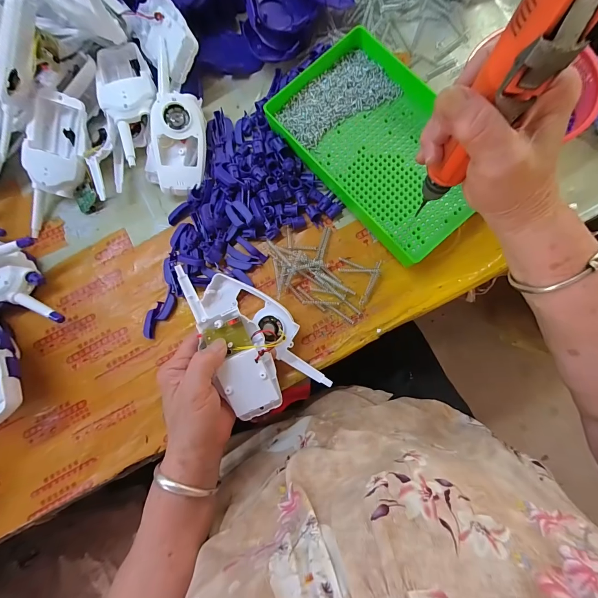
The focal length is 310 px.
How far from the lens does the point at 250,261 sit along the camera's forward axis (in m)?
0.356

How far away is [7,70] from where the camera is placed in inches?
12.36

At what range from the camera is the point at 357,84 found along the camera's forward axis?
36.0cm

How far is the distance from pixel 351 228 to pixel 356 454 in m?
0.236

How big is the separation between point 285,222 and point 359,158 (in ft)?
0.372

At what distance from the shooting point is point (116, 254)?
37.6 cm

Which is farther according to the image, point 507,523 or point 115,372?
point 115,372

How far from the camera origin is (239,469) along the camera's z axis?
33.9 cm

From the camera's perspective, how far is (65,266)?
0.380 metres

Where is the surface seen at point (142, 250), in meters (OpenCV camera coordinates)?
(-0.192, -0.060, 0.378)

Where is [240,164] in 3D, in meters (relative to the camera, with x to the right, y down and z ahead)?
(-0.067, -0.155, 0.358)

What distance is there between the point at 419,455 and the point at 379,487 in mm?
40

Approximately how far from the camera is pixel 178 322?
14.19 inches

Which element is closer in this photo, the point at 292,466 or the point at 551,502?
the point at 551,502

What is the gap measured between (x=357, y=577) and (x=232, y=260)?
29.7cm

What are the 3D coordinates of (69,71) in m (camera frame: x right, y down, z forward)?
(-0.278, -0.275, 0.375)

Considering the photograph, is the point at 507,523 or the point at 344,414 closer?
the point at 507,523

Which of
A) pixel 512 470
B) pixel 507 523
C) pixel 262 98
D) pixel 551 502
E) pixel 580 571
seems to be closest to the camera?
pixel 580 571

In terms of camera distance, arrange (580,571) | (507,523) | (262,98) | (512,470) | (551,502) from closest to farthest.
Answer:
1. (580,571)
2. (507,523)
3. (551,502)
4. (512,470)
5. (262,98)

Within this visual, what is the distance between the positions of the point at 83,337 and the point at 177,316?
11.5cm

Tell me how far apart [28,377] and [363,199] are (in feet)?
1.457

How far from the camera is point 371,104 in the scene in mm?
362

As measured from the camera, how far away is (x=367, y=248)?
35.7 cm
